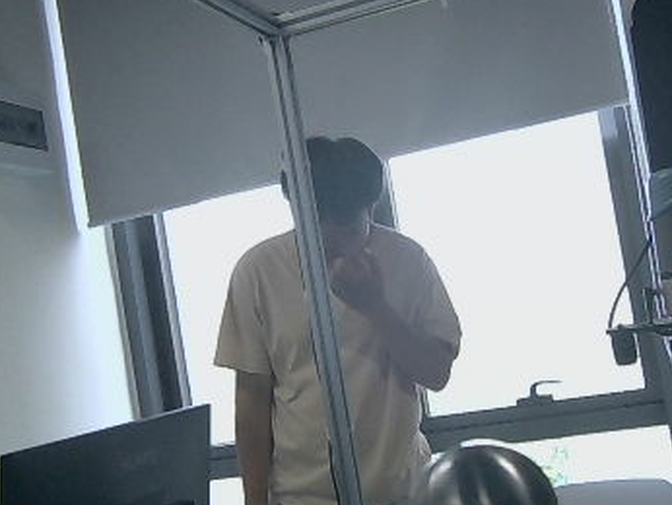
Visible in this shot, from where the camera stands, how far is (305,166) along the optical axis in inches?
58.30

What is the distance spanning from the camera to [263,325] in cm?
200.8

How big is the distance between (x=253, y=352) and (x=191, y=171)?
3.599 feet

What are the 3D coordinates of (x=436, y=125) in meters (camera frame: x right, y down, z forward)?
(0.296, -0.376, 2.674)

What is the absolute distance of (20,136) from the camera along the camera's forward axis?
2.817 meters

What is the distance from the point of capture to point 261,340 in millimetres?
2010

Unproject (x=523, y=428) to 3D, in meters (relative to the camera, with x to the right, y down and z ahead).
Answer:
(0.582, 0.547, 2.755)

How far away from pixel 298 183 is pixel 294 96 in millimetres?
140

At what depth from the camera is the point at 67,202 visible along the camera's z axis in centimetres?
305.3

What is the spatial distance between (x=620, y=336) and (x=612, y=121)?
188.7 centimetres

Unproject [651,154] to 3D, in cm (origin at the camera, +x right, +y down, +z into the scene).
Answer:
(80.4, -25.2, 225.2)

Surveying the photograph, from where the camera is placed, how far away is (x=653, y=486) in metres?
2.181

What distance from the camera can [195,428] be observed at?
4.701ft

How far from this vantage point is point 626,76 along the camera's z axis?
2.468 meters

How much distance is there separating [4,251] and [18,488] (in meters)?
1.850

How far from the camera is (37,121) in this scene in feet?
9.542

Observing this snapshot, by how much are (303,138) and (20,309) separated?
1.576 metres
